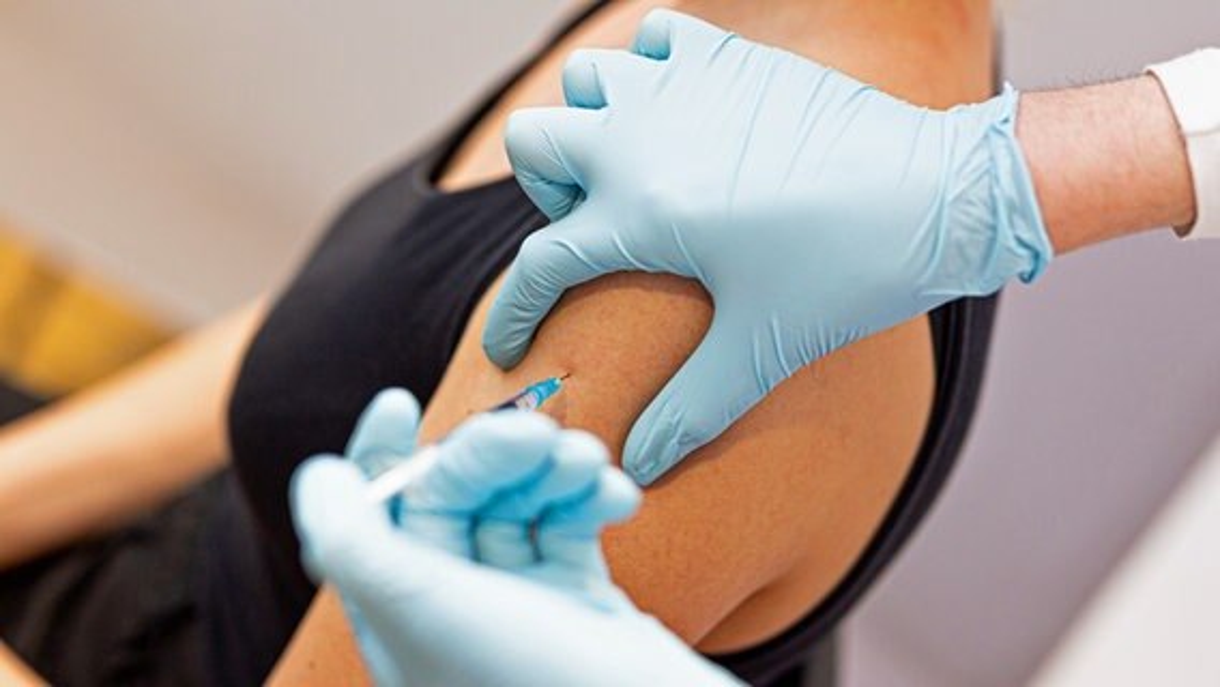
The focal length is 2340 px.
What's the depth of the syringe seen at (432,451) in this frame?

75.7 centimeters

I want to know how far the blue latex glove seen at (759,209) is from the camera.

84.3 centimeters

